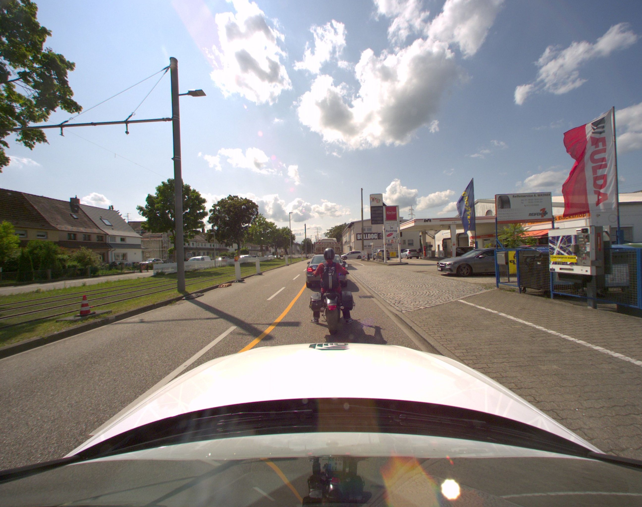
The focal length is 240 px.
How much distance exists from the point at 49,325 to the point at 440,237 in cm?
5127

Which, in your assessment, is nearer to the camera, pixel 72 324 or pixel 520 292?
pixel 72 324

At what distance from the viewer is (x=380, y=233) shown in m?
49.5

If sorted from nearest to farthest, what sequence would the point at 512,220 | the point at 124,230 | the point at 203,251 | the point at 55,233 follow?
the point at 512,220
the point at 55,233
the point at 124,230
the point at 203,251

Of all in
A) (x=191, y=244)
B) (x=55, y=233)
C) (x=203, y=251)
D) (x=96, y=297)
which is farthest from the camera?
(x=203, y=251)

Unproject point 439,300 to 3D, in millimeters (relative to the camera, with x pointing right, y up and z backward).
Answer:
(3278, -1367, -6895)

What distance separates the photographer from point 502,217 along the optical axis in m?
8.23

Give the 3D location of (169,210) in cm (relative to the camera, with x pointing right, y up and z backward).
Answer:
(-1545, 411, -2383)

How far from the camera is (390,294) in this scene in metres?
8.18

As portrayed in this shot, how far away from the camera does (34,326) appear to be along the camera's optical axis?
5568 mm

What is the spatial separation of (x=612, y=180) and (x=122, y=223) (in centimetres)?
5690

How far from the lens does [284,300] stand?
7851 millimetres

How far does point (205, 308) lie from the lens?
7.16m

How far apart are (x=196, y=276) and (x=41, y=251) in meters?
15.2

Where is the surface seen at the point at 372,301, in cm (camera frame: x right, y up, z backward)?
(147, -152, -752)

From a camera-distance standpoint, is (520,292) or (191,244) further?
(191,244)

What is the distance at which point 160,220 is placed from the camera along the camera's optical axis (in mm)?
22566

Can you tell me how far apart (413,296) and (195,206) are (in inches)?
960

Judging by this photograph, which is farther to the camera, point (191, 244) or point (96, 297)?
point (191, 244)

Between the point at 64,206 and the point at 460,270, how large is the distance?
49733mm

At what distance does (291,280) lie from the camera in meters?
13.7

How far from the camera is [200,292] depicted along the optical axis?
420 inches

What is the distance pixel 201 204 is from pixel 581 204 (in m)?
28.5
